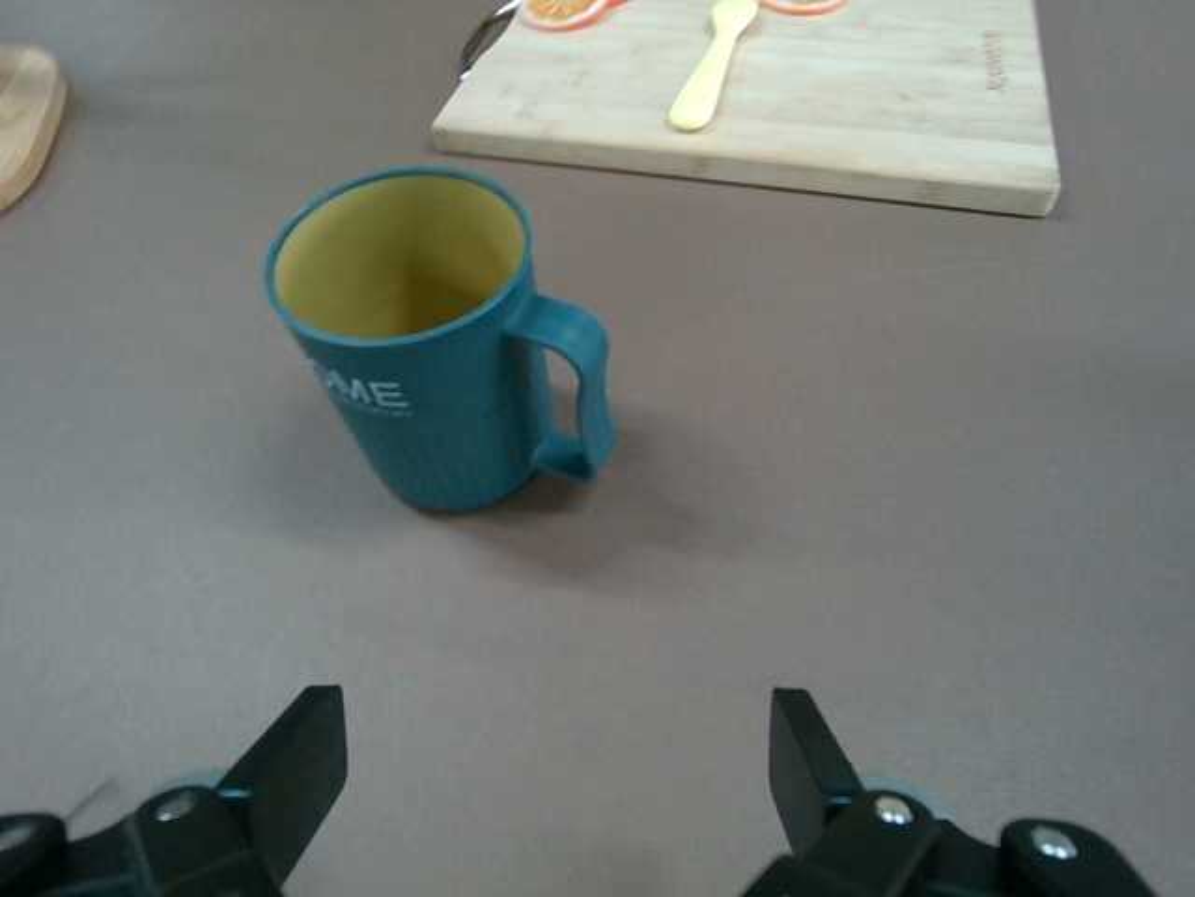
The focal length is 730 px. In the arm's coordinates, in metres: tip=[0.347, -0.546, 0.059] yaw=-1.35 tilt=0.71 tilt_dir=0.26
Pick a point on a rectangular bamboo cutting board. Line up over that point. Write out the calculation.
Rectangular bamboo cutting board: at (899, 101)
Where the gripper would land: (581, 791)
Offset right in the image ≈ 0.176 m
Offset up in the image ≈ 0.340 m
Image right, in the arm's axes = (cos(yaw), sin(yaw)) = (cos(-1.35), sin(-1.35)) = (0.219, -0.976)
Image up, in the arm's axes = (-sin(yaw), cos(yaw)) = (0.976, 0.219)
Move = offset right * image right + offset up * image up = 0.176 * (0.219, -0.976) + 0.340 * (0.976, 0.219) = (0.370, -0.097) m
Goal = tip + move = (0.347, -0.546) + (0.370, -0.097) = (0.717, -0.643) m
Length of the move = sqrt(0.370^2 + (-0.097)^2) = 0.383 m
Lined up before the move (within 0.02 m)? 0.383 >= 0.02, so no
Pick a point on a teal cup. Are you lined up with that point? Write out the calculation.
Teal cup: at (400, 281)
Where the gripper would land: (581, 791)
Offset right in the image ≈ -0.065 m
Offset up in the image ≈ 0.169 m
Image right, in the arm's axes = (cos(yaw), sin(yaw)) = (cos(-1.35), sin(-1.35)) = (0.219, -0.976)
Image up, in the arm's axes = (-sin(yaw), cos(yaw)) = (0.976, 0.219)
Move = offset right * image right + offset up * image up = -0.065 * (0.219, -0.976) + 0.169 * (0.976, 0.219) = (0.151, 0.100) m
Goal = tip + move = (0.347, -0.546) + (0.151, 0.100) = (0.498, -0.446) m
Length of the move = sqrt(0.151^2 + 0.100^2) = 0.181 m
Lined up (within 0.02 m)? 0.181 >= 0.02, so no
